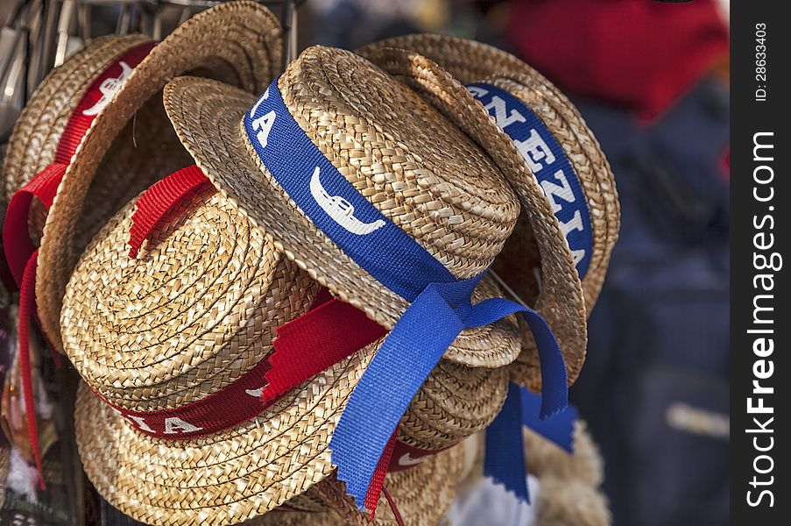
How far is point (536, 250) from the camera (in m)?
1.371
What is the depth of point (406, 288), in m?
1.269
